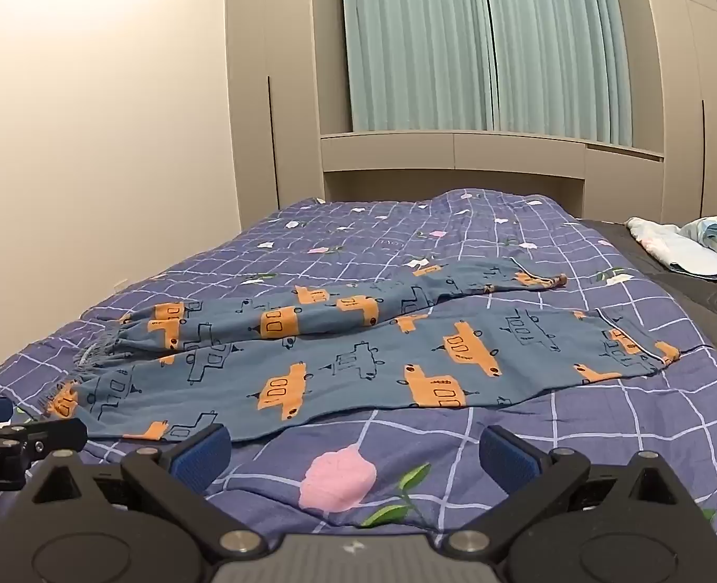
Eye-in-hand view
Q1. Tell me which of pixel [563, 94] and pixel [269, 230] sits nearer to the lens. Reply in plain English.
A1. Comparing how far pixel [563, 94] and pixel [269, 230] are from the camera, the nearer is pixel [269, 230].

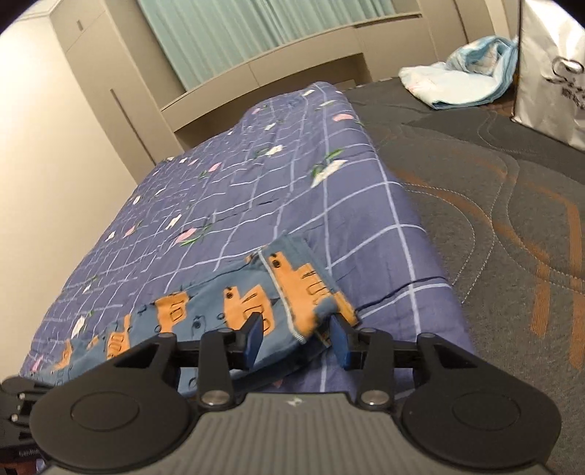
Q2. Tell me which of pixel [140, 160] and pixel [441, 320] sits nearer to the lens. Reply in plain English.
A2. Comparing how far pixel [140, 160] and pixel [441, 320] are from the camera, the nearer is pixel [441, 320].

